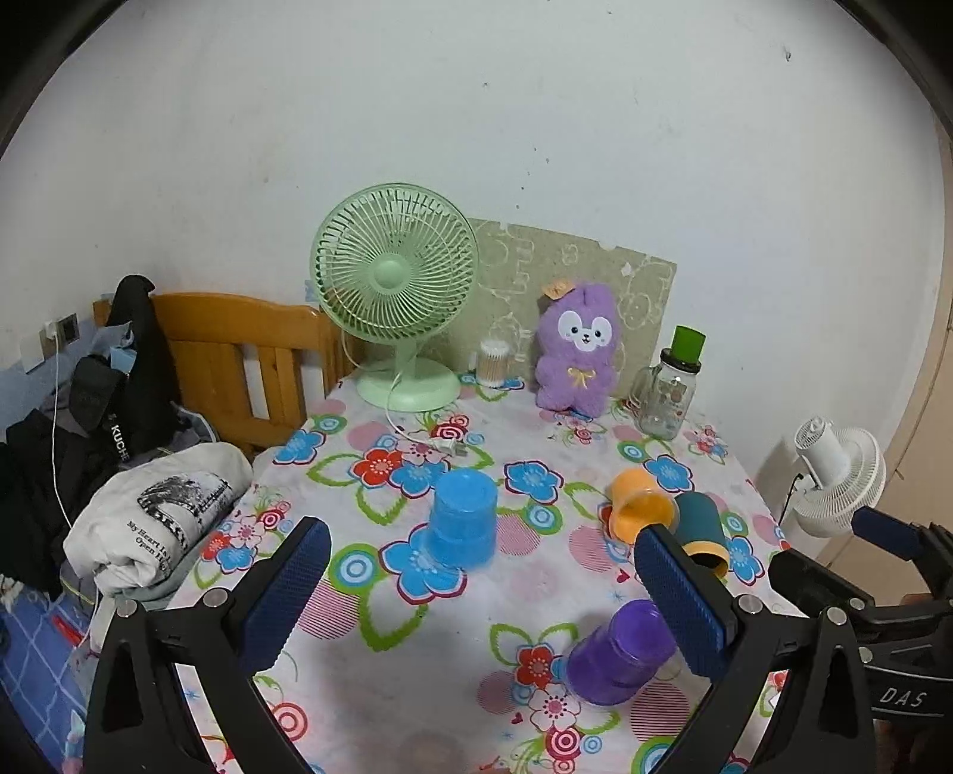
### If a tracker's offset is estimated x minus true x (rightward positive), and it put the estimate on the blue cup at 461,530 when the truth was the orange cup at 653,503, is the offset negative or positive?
negative

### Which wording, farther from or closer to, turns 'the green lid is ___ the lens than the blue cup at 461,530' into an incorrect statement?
closer to

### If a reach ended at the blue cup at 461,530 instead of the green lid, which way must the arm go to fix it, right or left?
right

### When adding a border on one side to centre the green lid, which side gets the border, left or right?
right

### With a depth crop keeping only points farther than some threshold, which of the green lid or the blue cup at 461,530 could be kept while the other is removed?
the green lid

